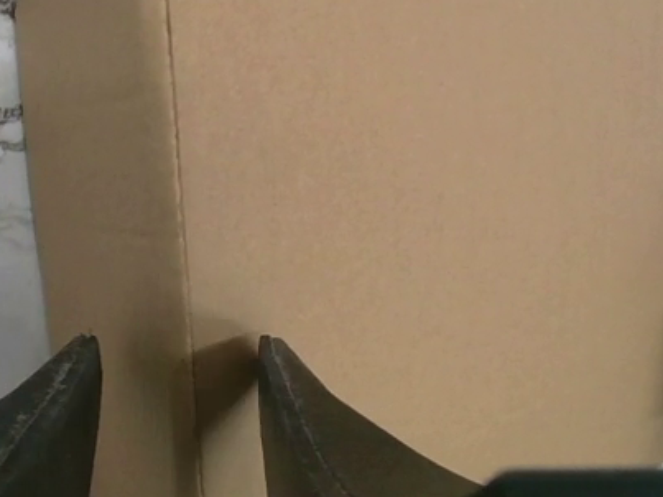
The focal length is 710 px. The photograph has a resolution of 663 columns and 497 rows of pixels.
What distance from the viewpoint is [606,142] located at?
0.25 m

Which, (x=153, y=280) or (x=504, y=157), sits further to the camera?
(x=504, y=157)

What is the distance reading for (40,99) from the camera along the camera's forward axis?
0.535 feet

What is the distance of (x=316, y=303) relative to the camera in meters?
0.16

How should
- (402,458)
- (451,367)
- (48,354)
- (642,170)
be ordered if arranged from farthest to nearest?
1. (642,170)
2. (451,367)
3. (48,354)
4. (402,458)

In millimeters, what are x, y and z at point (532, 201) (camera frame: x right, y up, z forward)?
(58, 14, 223)

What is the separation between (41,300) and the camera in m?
0.18

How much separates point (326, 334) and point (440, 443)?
5.8 centimetres

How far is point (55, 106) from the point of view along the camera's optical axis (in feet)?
0.52

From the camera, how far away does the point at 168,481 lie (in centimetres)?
14.4

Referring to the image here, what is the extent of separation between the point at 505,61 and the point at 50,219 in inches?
5.14

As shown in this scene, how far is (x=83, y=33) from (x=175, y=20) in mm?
27

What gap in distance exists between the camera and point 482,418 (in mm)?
215

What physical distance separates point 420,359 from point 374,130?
0.201 feet

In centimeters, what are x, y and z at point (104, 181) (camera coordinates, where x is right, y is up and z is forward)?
(-4.9, 1.4, 14.7)

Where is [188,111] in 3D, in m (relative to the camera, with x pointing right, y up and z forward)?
(-0.028, 0.026, 0.135)

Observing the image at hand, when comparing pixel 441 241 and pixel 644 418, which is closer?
pixel 441 241

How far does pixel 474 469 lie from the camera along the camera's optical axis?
0.21 meters

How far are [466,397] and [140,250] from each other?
109 mm

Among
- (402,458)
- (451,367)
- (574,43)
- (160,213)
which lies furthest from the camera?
(574,43)

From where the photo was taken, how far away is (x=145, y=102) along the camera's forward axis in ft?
0.44

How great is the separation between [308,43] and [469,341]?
9.7 cm

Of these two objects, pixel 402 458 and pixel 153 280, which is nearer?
pixel 402 458
